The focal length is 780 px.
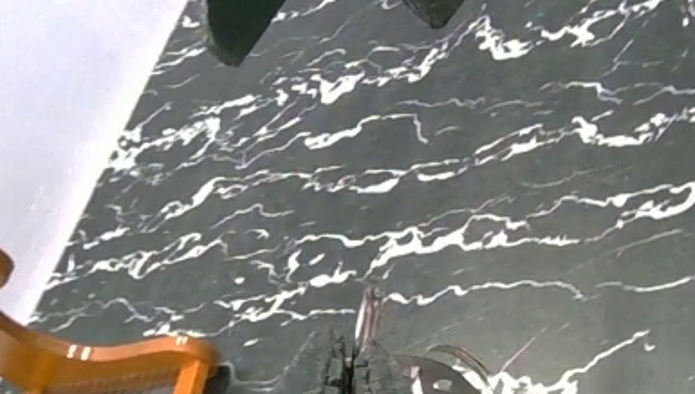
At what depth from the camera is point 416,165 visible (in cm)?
51.5

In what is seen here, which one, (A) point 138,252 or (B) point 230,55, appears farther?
(A) point 138,252

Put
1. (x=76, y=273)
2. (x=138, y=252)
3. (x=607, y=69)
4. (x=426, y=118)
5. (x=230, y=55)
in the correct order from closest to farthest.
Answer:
1. (x=230, y=55)
2. (x=607, y=69)
3. (x=426, y=118)
4. (x=138, y=252)
5. (x=76, y=273)

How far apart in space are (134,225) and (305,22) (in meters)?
0.24

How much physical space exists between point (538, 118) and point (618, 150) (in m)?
0.06

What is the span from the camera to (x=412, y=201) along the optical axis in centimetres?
49.6

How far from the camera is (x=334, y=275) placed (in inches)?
19.59

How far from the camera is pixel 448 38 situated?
577 mm

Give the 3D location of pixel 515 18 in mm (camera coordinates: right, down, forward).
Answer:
(117, -122, 547)

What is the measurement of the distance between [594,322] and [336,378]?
0.29 m

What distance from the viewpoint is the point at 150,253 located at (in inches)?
25.25

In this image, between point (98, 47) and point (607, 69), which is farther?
point (98, 47)

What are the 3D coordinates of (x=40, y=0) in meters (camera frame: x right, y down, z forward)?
(-0.300, -0.191, 0.781)

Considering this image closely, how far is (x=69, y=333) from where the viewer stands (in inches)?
25.22

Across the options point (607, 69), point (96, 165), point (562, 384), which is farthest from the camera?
point (96, 165)

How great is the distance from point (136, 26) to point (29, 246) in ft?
0.92

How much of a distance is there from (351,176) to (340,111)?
0.08 metres

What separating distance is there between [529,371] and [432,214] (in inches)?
5.23

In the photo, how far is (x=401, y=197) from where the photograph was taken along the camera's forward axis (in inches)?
19.89

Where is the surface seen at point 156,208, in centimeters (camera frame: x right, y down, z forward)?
(-16.5, 1.1, 67.9)

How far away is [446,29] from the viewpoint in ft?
1.92

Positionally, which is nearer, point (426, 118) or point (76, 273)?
point (426, 118)

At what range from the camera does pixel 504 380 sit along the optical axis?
38.1 cm
